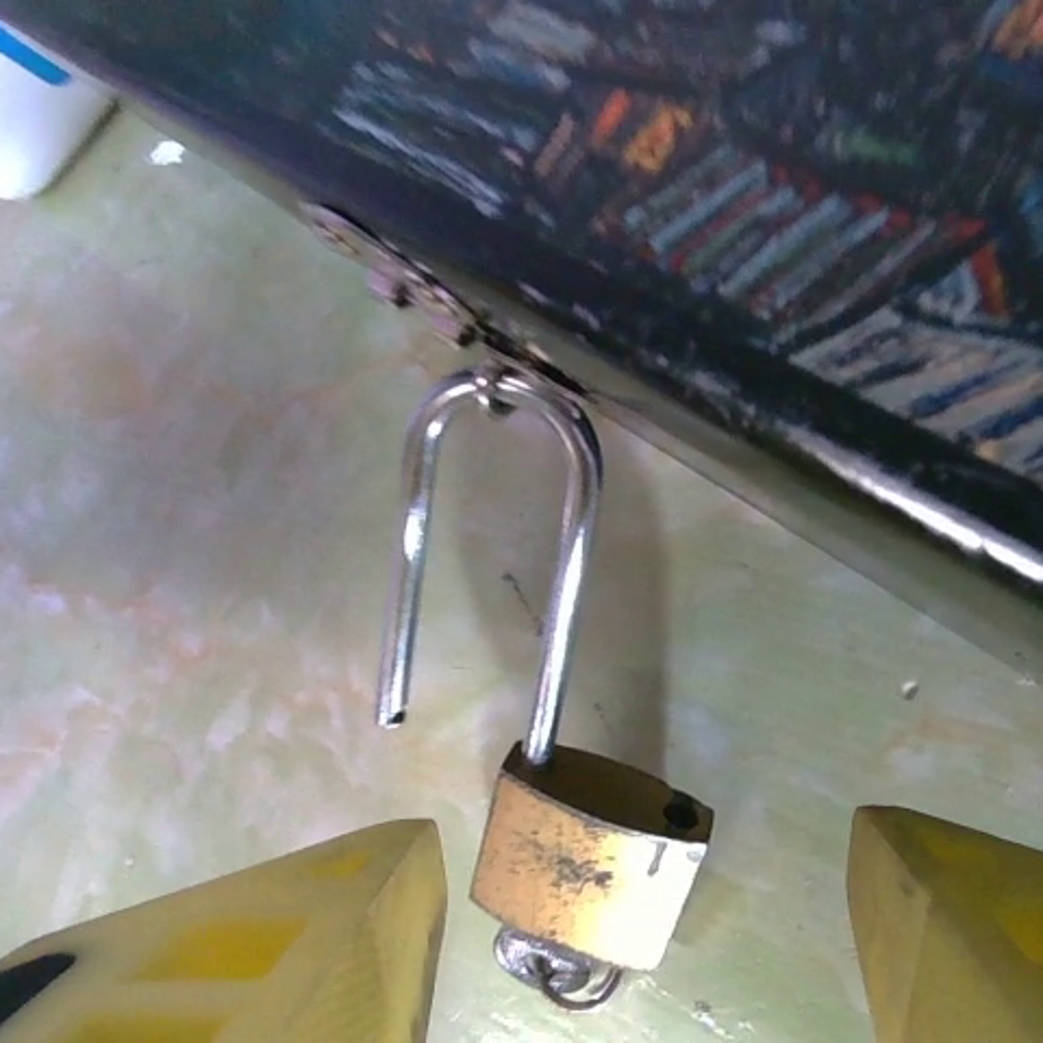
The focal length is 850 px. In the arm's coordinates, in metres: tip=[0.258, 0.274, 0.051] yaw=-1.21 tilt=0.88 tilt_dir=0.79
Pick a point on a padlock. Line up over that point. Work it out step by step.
Padlock: at (585, 855)
Going straight down, the gripper lands at: (762, 843)
Error right in the image ≈ -0.017 m
Error up in the image ≈ -0.001 m
Image right, in the arm's axes = (cos(yaw), sin(yaw)) = (cos(-1.21), sin(-1.21)) = (0.353, -0.936)
Image up, in the arm's axes = (-sin(yaw), cos(yaw)) = (0.936, 0.353)
Move = error right · image right + error up · image up = -0.017 · (0.353, -0.936) + (-0.001) · (0.936, 0.353) = (-0.007, 0.016) m
Target = tip + move = (0.258, 0.274) + (-0.007, 0.016) = (0.251, 0.290) m
Distance to move = √((-0.007)² + 0.016²) = 0.017 m
Lined up before moving (within 0.02 m)? 0.017 < 0.02, so yes
